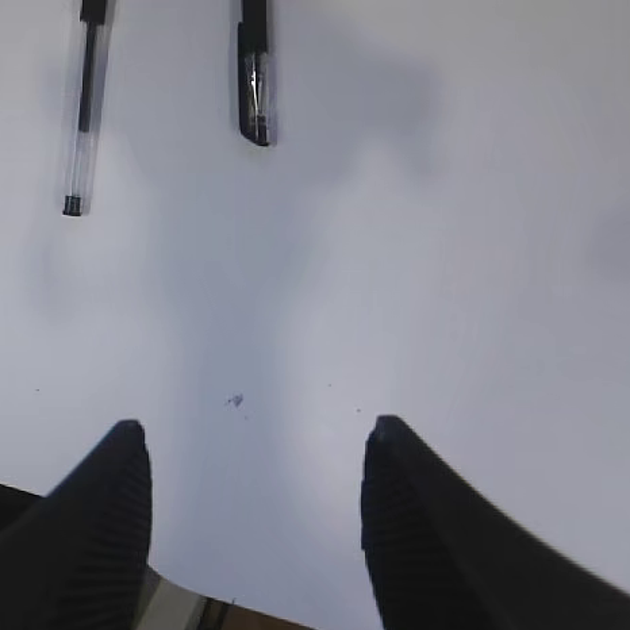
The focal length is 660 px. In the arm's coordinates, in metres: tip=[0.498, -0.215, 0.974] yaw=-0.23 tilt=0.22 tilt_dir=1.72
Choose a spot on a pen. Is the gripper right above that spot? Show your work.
Pen: pixel (88, 77)
Spot straight below the gripper: (277, 267)
Error right in the picture ≈ -0.083 m
Error up in the picture ≈ 0.081 m
Picture right, in the arm's axes = (cos(yaw), sin(yaw)) = (cos(-0.23), sin(-0.23)) = (0.974, -0.228)
Picture up, in the arm's axes = (-sin(yaw), cos(yaw)) = (0.228, 0.974)
Move = error right × picture right + error up × picture up = -0.083 × (0.974, -0.228) + 0.081 × (0.228, 0.974) = (-0.062, 0.098) m
New position = tip + move = (0.498, -0.215) + (-0.062, 0.098) = (0.436, -0.117) m
Distance to move = √((-0.062)² + 0.098²) = 0.116 m
Lined up (within 0.02 m)? 0.116 ≥ 0.02, so no
